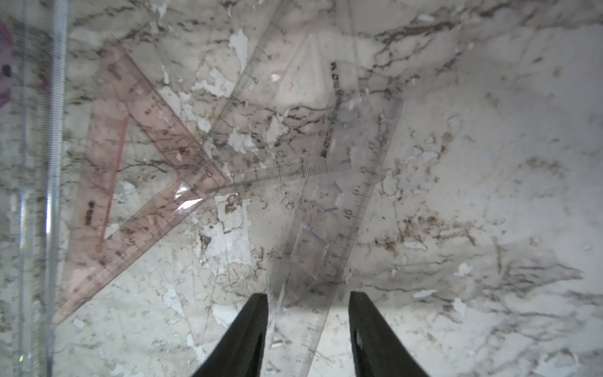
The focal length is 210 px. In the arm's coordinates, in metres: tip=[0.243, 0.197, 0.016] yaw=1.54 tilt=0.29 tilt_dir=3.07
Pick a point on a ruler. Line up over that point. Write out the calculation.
Ruler: pixel (306, 278)
Going straight down, the gripper lands at: (304, 291)
Offset right in the image ≈ 0.002 m
Offset up in the image ≈ 0.007 m
Image right, in the arm's axes = (cos(yaw), sin(yaw)) = (cos(1.54), sin(1.54)) = (0.031, 1.000)
Image up, in the arm's axes = (-sin(yaw), cos(yaw)) = (-1.000, 0.031)
Move = offset right × image right + offset up × image up = 0.002 × (0.031, 1.000) + 0.007 × (-1.000, 0.031) = (-0.007, 0.002) m
Goal = tip + move = (0.243, 0.197) + (-0.007, 0.002) = (0.236, 0.199) m
Distance to move = √((-0.007)² + 0.002²) = 0.007 m
Lined up to begin with (within 0.02 m)? 0.007 < 0.02, so yes
